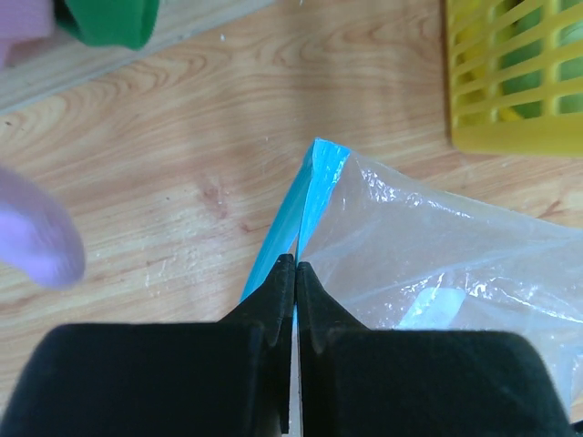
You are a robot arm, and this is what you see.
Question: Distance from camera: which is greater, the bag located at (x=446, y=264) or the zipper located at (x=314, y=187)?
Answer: the bag

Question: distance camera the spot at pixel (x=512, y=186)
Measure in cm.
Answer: 29.5 centimeters

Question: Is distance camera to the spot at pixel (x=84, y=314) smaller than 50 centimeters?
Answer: yes

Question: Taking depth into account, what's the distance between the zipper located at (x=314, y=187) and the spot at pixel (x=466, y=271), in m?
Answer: 0.213 meters

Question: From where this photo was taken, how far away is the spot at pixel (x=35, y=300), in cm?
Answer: 25.9 centimeters

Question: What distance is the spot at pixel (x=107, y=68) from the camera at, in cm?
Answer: 24.5 centimeters

